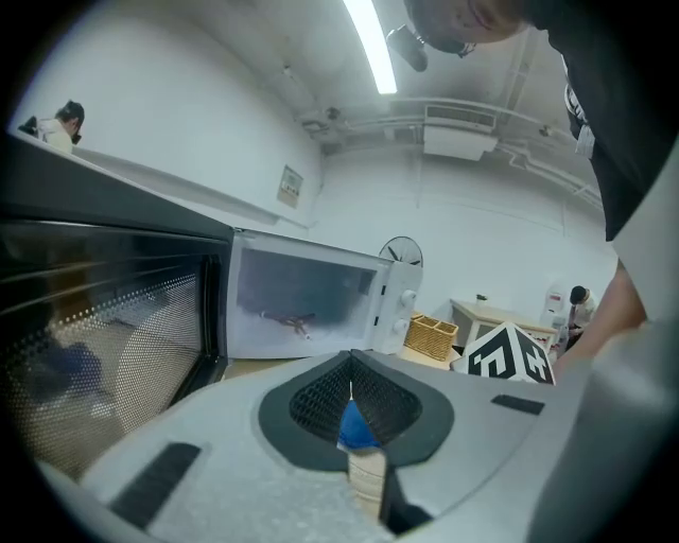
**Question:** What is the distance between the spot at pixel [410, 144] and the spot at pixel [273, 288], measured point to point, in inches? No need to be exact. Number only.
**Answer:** 122

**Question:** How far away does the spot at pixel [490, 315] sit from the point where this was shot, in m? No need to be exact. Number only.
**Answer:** 1.16

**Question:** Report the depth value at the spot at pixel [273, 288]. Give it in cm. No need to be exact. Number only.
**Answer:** 49

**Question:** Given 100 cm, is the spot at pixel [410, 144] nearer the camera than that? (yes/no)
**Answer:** no

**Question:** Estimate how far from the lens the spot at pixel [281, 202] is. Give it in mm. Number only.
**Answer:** 2220

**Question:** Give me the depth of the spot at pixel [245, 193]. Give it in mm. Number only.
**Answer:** 1663

